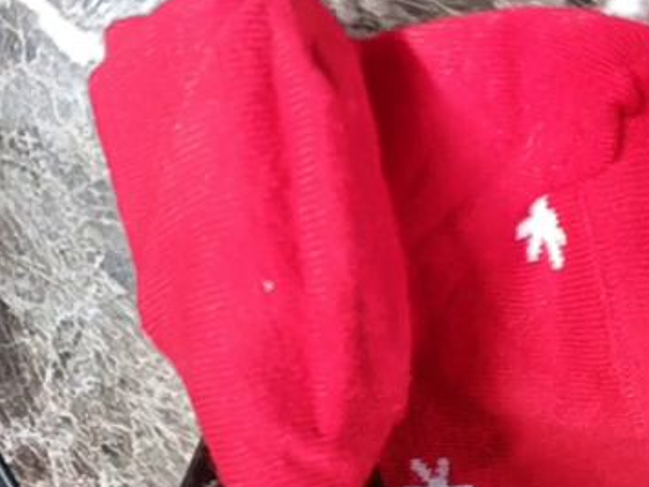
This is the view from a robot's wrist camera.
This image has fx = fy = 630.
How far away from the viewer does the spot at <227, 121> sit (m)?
It's 0.060m away.
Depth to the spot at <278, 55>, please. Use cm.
It's roughly 6.0cm from the lens.
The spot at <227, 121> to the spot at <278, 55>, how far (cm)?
0.8cm
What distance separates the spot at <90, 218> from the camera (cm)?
I'd say 10.9cm.
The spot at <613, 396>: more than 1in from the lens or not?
yep
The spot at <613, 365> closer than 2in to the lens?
nope
